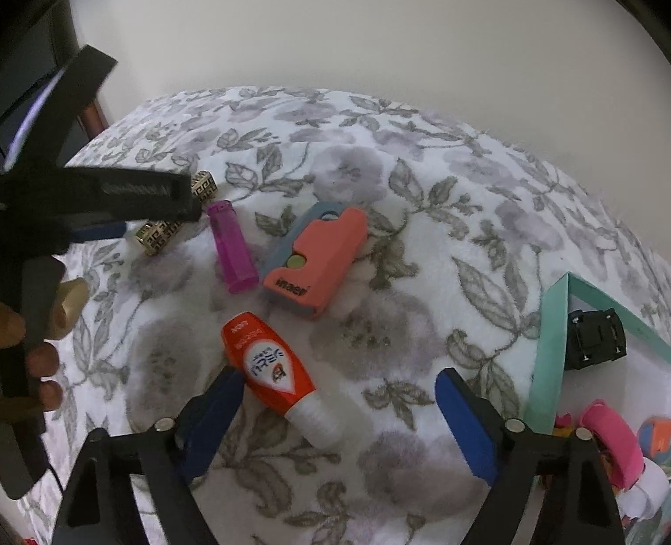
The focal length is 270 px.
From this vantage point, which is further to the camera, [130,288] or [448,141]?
[448,141]

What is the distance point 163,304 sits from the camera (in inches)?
5.86

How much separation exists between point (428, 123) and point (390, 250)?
0.661 feet

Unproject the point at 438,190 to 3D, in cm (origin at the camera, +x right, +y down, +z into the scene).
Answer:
(7.9, -6.5, 19.3)

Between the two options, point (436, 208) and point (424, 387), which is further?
point (436, 208)

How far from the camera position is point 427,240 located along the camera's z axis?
169 mm

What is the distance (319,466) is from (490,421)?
3.09 inches

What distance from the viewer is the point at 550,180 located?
217 millimetres

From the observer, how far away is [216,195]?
20.4cm

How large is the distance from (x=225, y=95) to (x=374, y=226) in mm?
404

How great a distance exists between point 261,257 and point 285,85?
368mm

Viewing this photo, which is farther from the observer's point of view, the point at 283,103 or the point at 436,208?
the point at 283,103

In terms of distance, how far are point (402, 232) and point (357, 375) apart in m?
0.096

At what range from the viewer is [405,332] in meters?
0.136

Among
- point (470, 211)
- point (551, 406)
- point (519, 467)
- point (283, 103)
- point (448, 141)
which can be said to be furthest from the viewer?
point (283, 103)

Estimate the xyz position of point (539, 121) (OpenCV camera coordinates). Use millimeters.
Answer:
(247, -192, 222)

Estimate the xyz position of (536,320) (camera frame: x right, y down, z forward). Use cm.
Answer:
(12.7, 2.8, 13.4)

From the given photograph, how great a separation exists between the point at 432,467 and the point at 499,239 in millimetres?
155

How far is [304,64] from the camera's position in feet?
1.075

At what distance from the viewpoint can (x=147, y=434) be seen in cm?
5.7

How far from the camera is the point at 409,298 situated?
14.6 cm

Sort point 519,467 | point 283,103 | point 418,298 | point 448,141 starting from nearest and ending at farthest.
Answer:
point 519,467 → point 418,298 → point 448,141 → point 283,103

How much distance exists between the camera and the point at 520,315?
0.137 meters
